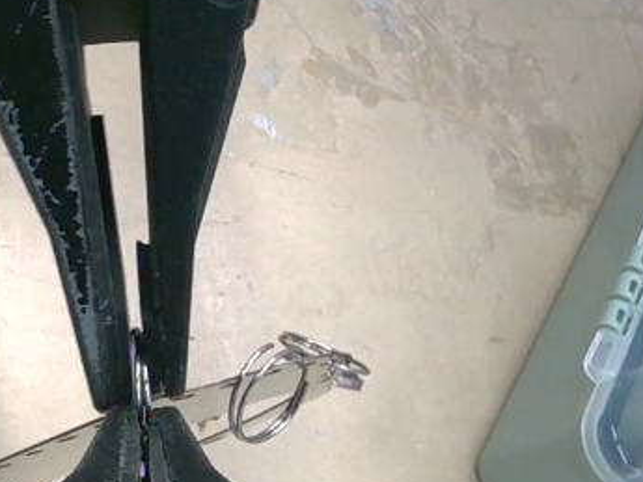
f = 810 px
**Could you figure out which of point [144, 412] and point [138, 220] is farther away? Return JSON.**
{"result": "point [138, 220]"}

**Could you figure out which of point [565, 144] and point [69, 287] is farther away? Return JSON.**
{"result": "point [565, 144]"}

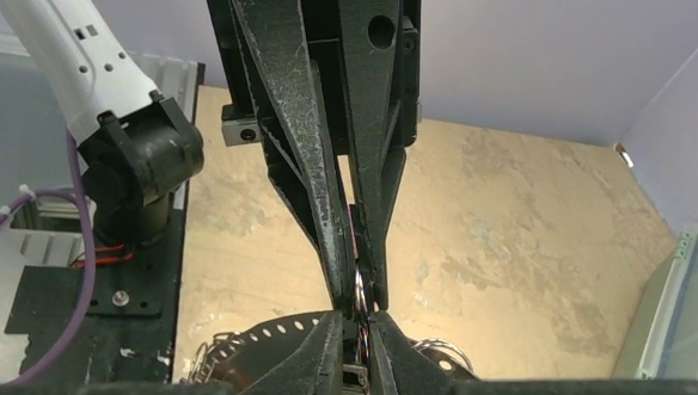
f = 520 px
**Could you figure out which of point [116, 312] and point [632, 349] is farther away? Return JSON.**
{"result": "point [632, 349]"}

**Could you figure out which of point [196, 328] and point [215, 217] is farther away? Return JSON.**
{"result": "point [215, 217]"}

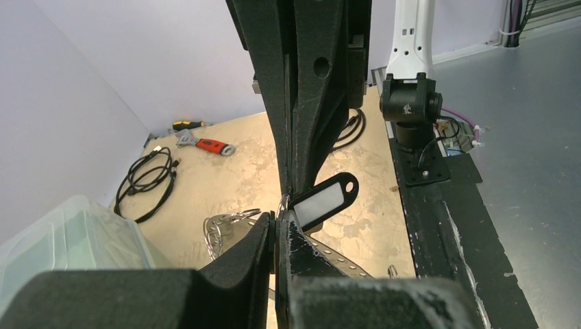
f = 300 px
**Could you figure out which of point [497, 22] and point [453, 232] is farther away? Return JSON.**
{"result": "point [497, 22]"}

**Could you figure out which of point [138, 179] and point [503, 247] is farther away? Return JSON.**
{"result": "point [138, 179]"}

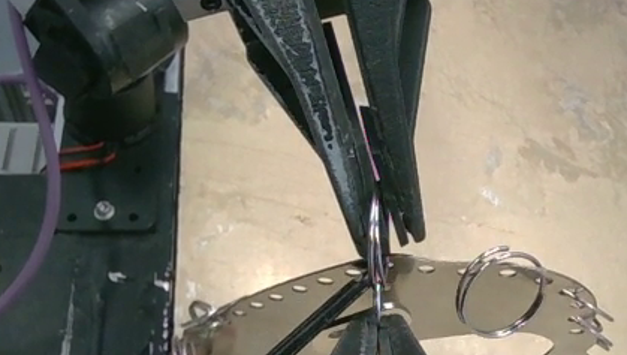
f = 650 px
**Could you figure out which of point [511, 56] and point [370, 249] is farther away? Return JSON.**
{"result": "point [511, 56]"}

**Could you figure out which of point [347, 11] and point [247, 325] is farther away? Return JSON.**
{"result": "point [247, 325]"}

